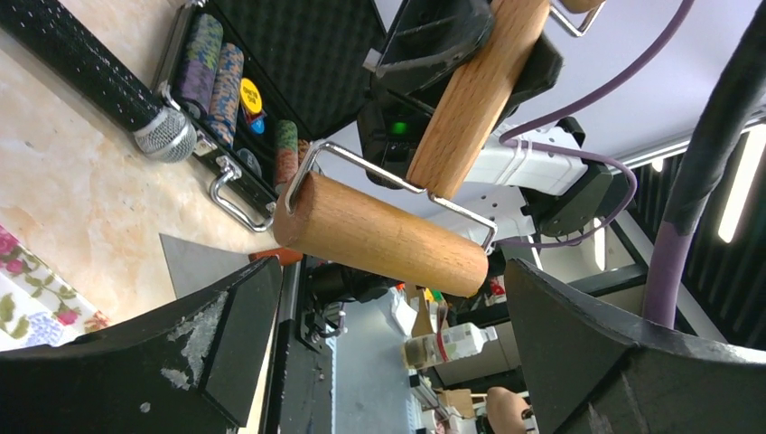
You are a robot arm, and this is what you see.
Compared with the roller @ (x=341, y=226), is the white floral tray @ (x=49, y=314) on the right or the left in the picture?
left
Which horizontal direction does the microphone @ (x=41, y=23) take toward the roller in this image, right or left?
right
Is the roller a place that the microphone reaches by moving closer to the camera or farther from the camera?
closer
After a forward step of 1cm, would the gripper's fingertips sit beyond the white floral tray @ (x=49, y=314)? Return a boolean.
false
